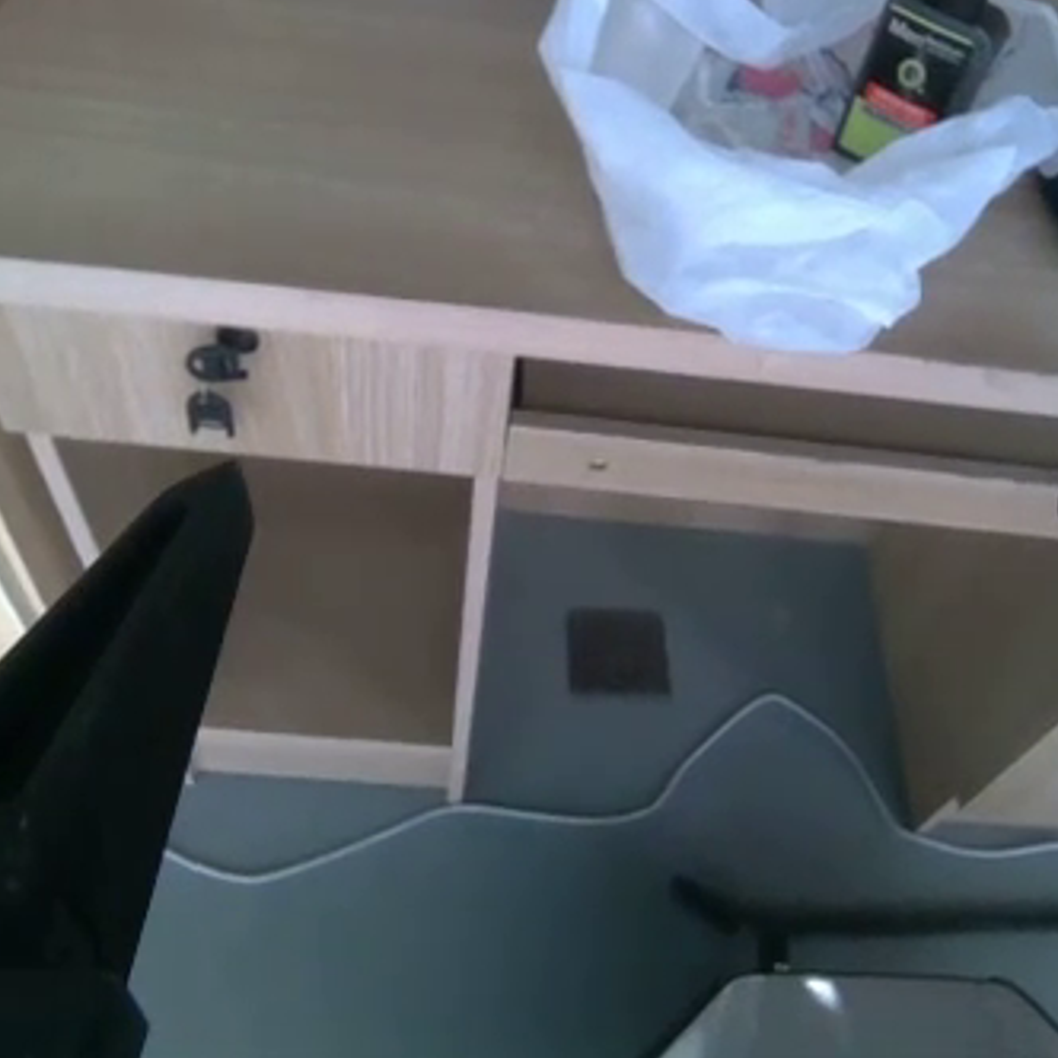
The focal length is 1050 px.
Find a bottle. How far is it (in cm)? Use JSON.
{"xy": [941, 39], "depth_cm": 55.3}
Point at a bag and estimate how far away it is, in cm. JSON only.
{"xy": [779, 246], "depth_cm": 48.4}
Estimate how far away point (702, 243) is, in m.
0.486
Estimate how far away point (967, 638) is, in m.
1.050
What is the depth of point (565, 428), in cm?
59.5
